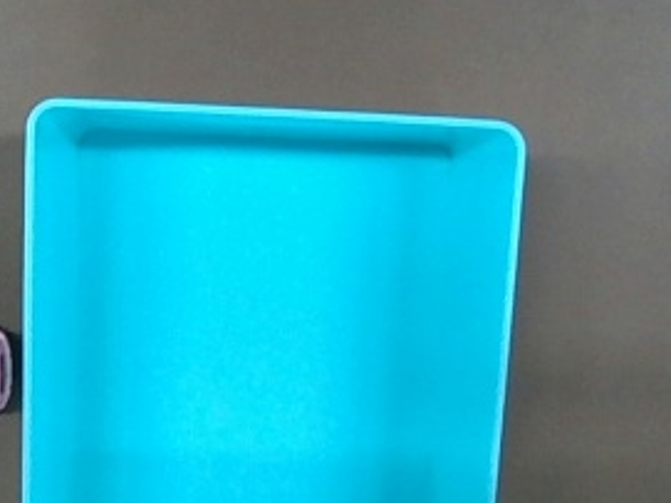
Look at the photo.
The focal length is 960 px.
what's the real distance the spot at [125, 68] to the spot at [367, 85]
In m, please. 0.140
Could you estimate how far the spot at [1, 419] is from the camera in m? 0.552
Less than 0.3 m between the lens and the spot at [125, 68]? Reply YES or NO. NO
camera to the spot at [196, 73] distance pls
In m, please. 0.550
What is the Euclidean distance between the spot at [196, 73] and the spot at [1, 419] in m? 0.235
